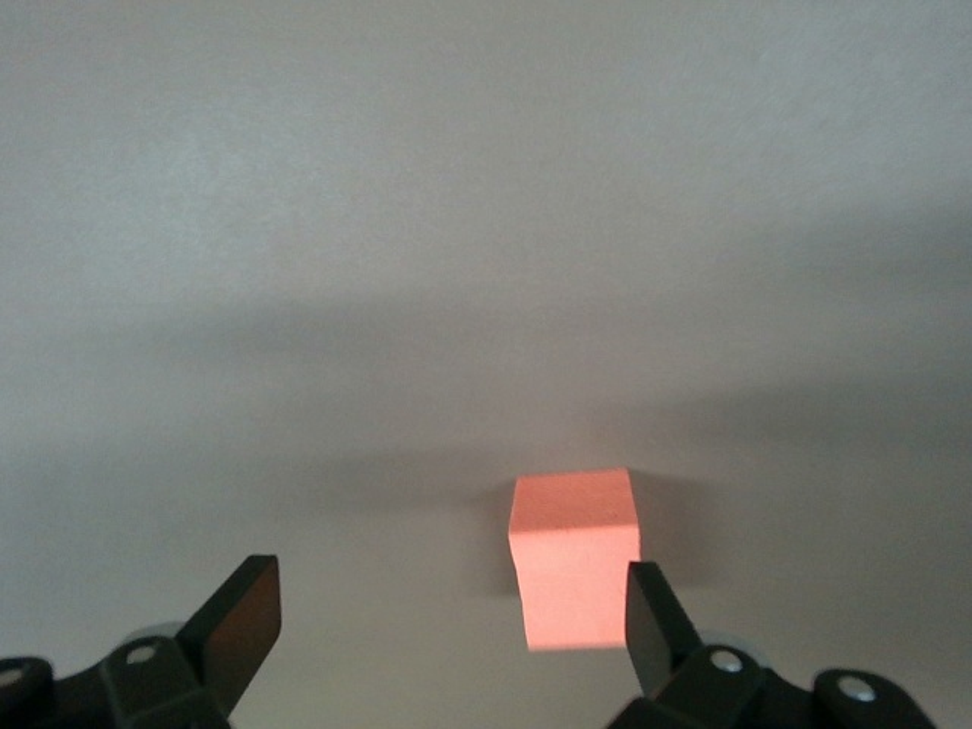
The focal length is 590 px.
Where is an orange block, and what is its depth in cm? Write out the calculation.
Location: (574, 539)
Opposite edges: (570, 472), (581, 647)
Size in the image = √((581 − 570)² + (647 − 472)²) = 175 px
Physical size ≈ 8.2 cm
Distance from the camera = focal length × physical size / size in the image = 590 × 8.2 / 175 = 27.6 cm
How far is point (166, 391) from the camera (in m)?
0.334
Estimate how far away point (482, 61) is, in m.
0.265
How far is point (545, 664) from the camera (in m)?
0.345
